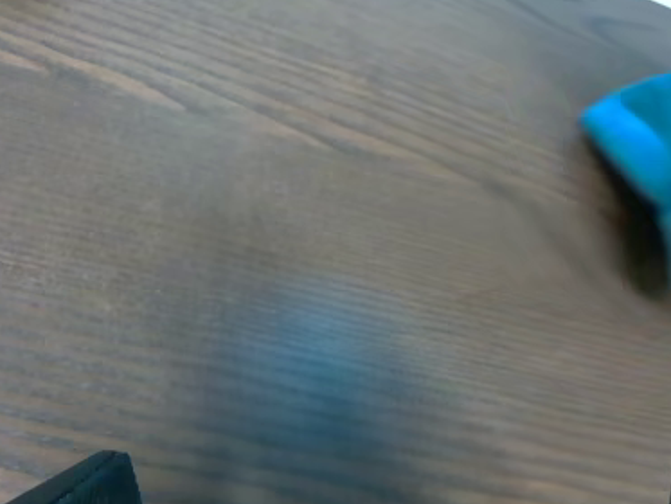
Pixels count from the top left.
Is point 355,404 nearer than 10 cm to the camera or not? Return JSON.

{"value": false}

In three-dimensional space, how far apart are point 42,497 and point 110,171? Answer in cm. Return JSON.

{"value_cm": 20.3}

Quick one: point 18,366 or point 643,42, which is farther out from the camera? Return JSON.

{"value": "point 643,42"}

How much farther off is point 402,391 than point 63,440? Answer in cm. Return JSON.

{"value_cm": 4.1}

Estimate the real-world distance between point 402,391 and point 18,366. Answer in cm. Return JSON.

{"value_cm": 13.8}

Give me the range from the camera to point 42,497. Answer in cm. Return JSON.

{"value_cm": 8.1}

